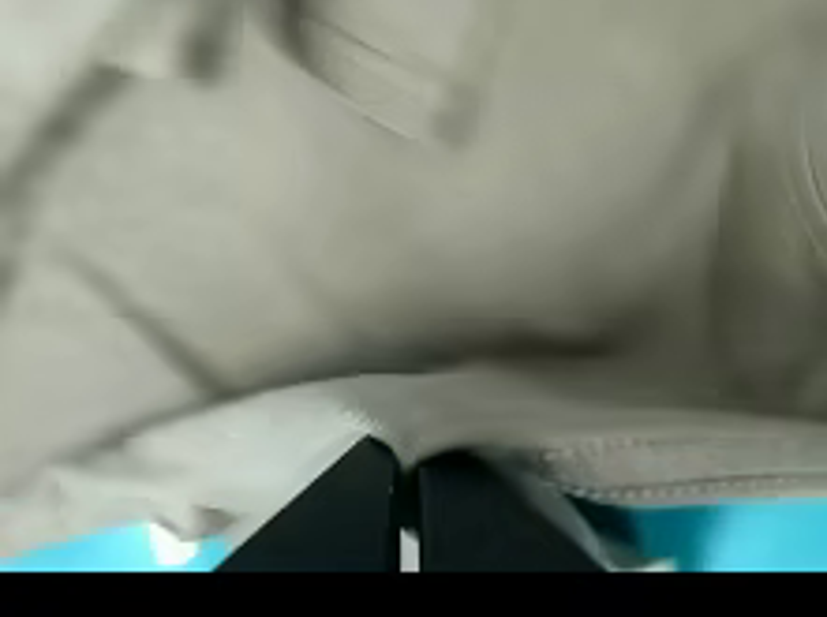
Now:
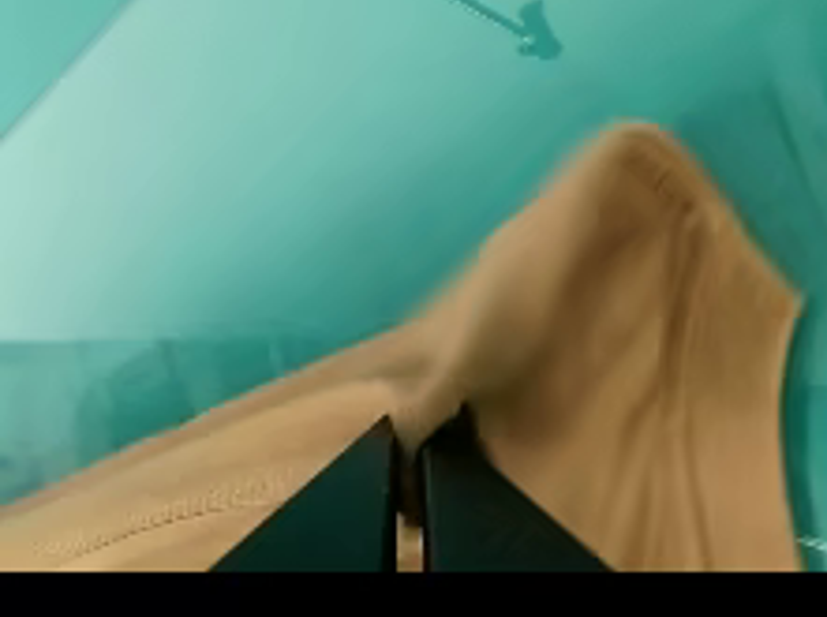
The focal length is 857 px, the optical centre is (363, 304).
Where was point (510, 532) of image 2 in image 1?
on the gripper
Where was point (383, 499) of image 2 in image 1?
on the gripper
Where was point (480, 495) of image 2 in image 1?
on the gripper
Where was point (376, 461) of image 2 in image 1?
on the gripper
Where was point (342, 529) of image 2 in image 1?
on the gripper
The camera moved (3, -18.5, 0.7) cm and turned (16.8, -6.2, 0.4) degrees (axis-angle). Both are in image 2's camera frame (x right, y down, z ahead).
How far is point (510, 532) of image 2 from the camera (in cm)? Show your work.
In image 1: it moves with the camera, so can't triangulate
Depth by eye ≈ 11.5 cm
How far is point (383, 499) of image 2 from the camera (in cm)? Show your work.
In image 1: it moves with the camera, so can't triangulate
Depth by eye ≈ 12.8 cm
